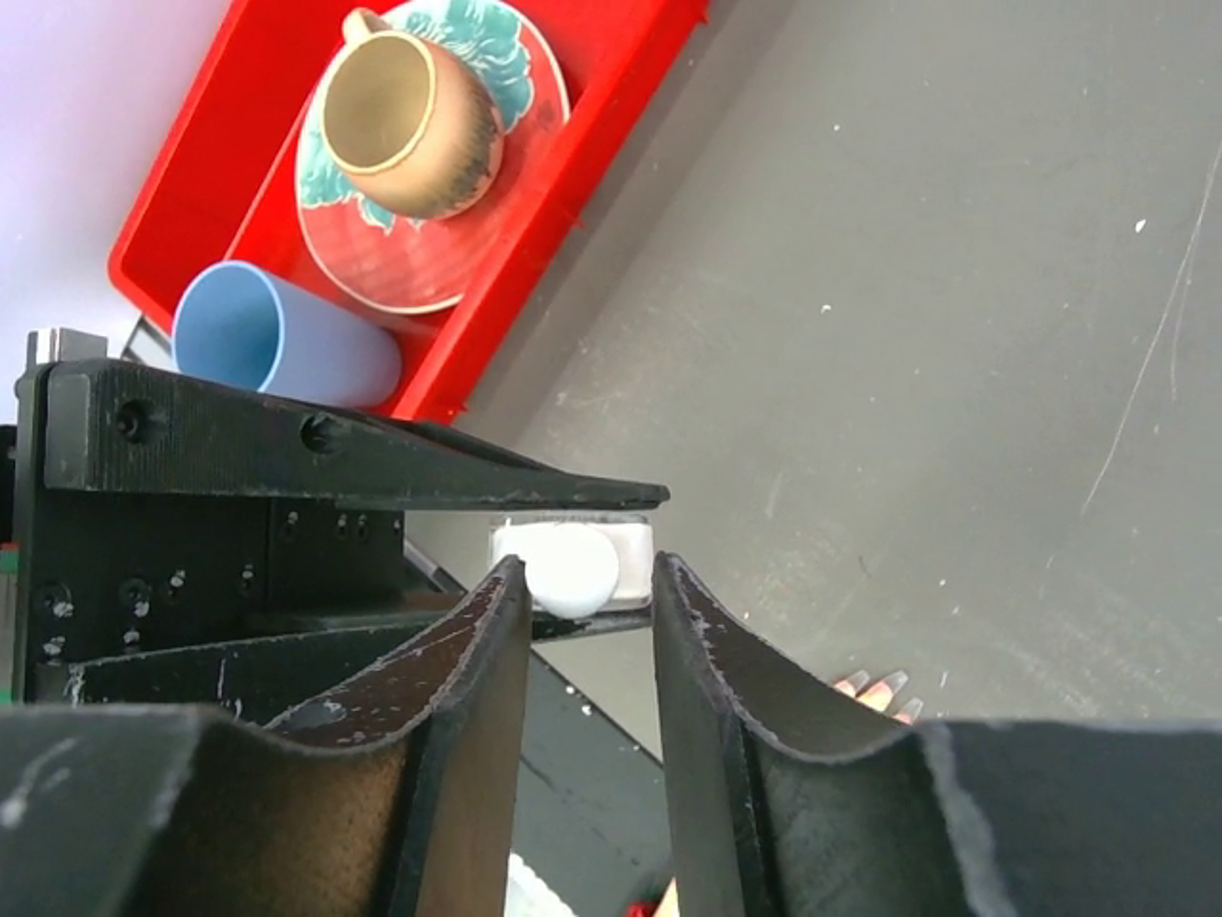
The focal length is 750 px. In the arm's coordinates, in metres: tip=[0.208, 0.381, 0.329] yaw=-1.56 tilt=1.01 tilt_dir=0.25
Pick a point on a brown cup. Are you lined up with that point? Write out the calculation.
Brown cup: pixel (440, 157)
Going straight down, the gripper lands at: (620, 563)
Offset right in the image ≈ -0.182 m
Offset up in the image ≈ 0.222 m
Image right, in the arm's axes = (cos(yaw), sin(yaw)) = (cos(-1.56), sin(-1.56)) = (0.011, -1.000)
Image up, in the arm's axes = (-sin(yaw), cos(yaw)) = (1.000, 0.011)
Move = offset right * image right + offset up * image up = -0.182 * (0.011, -1.000) + 0.222 * (1.000, 0.011) = (0.220, 0.184) m
Goal = tip + move = (0.208, 0.381) + (0.220, 0.184) = (0.428, 0.565) m
Distance to move = sqrt(0.220^2 + 0.184^2) = 0.287 m
Lined up (within 0.02 m)? 0.287 >= 0.02, so no
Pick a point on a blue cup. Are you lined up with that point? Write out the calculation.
Blue cup: pixel (252, 333)
Going straight down, the gripper lands at: (620, 563)
Offset right in the image ≈ -0.320 m
Offset up in the image ≈ 0.131 m
Image right, in the arm's axes = (cos(yaw), sin(yaw)) = (cos(-1.56), sin(-1.56)) = (0.011, -1.000)
Image up, in the arm's axes = (-sin(yaw), cos(yaw)) = (1.000, 0.011)
Move = offset right * image right + offset up * image up = -0.320 * (0.011, -1.000) + 0.131 * (1.000, 0.011) = (0.127, 0.321) m
Goal = tip + move = (0.208, 0.381) + (0.127, 0.321) = (0.335, 0.702) m
Distance to move = sqrt(0.127^2 + 0.321^2) = 0.345 m
Lined up (within 0.02 m)? 0.345 >= 0.02, so no
